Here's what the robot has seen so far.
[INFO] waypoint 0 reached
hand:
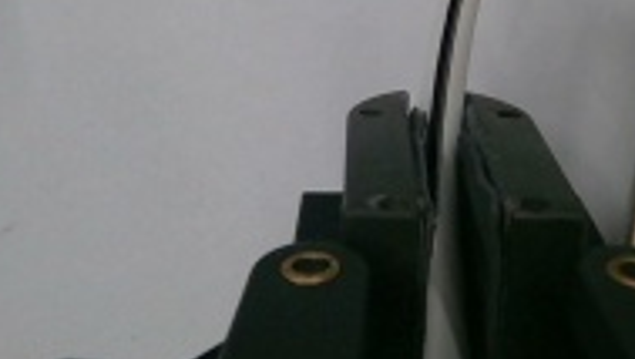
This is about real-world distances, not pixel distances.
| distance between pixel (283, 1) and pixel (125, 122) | 43mm. |
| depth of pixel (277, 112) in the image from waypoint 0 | 152mm. |
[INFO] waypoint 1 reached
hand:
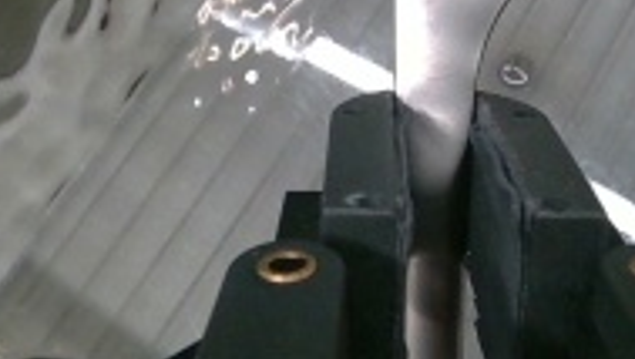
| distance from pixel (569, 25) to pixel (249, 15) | 76mm. |
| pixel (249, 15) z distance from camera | 175mm. |
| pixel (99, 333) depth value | 162mm. |
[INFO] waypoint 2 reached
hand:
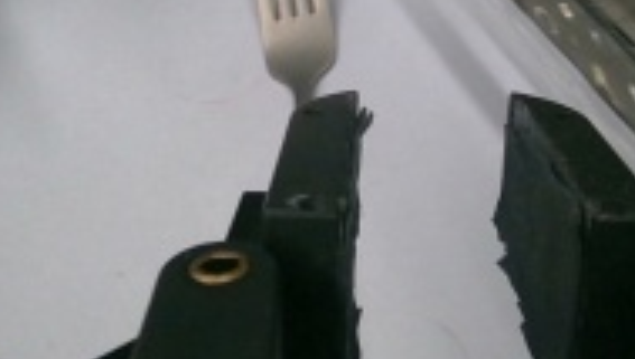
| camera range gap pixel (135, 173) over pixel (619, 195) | 149mm. |
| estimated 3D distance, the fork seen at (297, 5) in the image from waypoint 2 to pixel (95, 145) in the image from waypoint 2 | 79mm. |
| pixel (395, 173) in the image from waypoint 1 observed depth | 80mm. |
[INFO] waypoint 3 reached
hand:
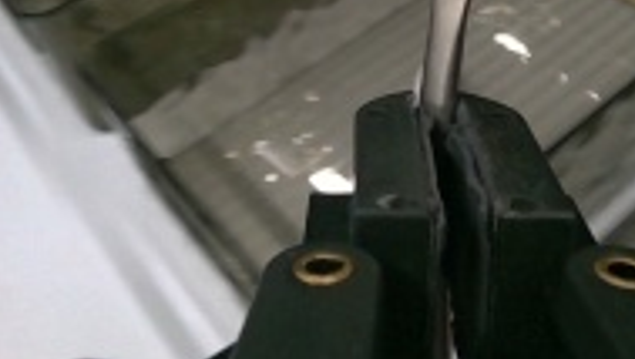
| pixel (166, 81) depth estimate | 350mm. |
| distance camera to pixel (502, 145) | 87mm. |
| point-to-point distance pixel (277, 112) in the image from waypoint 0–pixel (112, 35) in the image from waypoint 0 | 46mm. |
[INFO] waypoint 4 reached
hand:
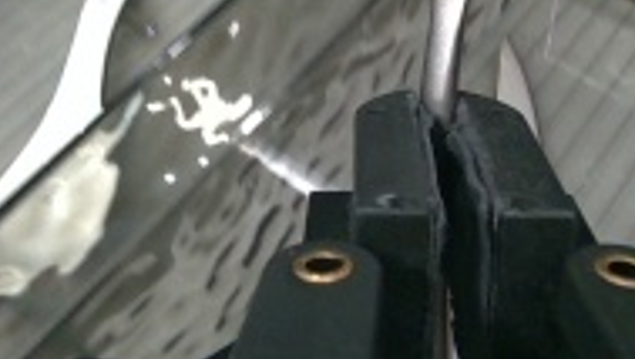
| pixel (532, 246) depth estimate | 74mm. |
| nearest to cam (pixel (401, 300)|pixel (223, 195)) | Pixel (401, 300). |
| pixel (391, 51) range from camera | 206mm. |
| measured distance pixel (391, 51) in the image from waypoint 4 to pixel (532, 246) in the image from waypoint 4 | 139mm. |
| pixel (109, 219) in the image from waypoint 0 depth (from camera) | 152mm. |
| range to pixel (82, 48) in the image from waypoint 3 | 318mm. |
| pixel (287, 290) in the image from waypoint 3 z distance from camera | 67mm. |
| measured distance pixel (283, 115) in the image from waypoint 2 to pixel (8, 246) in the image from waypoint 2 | 89mm. |
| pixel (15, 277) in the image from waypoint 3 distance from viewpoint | 315mm. |
